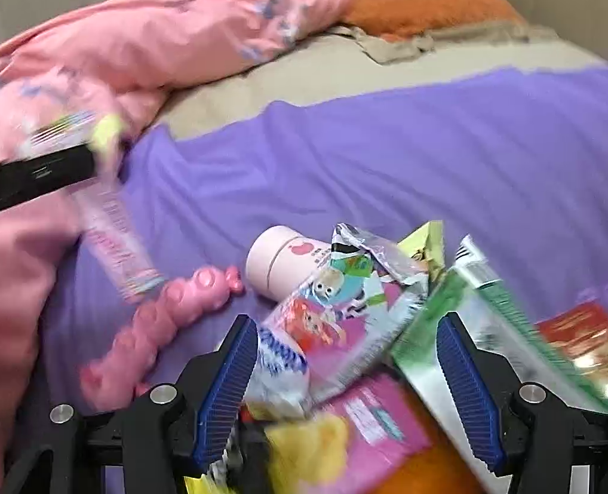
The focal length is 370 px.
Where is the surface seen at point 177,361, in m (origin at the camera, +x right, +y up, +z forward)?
(-0.086, -0.077, 0.229)

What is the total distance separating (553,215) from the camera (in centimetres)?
24.9

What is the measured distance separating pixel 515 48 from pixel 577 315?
0.659 metres

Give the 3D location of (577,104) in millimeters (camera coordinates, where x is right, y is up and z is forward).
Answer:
(366, 193, 371)

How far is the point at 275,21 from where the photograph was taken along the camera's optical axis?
61.0cm

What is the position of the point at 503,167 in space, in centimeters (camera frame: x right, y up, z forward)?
(18.6, 7.4, 30.3)

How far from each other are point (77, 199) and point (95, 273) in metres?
0.151

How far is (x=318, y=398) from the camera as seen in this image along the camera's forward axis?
0.170m

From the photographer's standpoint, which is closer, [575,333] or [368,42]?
[575,333]

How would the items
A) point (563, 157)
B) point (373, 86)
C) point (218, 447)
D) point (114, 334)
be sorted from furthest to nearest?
point (373, 86) → point (563, 157) → point (114, 334) → point (218, 447)

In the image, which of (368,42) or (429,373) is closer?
(429,373)

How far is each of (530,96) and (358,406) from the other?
17.97 inches

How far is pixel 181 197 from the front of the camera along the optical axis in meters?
0.336

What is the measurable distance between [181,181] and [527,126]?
0.384 m

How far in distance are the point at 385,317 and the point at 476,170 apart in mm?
205

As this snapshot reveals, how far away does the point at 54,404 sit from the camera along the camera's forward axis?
204 mm

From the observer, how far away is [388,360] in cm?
18.0

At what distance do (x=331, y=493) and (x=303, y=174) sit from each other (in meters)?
0.270

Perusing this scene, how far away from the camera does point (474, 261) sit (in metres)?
0.161

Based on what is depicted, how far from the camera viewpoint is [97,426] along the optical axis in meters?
0.071

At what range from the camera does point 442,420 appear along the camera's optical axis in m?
0.127

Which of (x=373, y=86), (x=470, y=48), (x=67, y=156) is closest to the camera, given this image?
(x=67, y=156)

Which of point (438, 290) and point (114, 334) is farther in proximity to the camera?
point (114, 334)
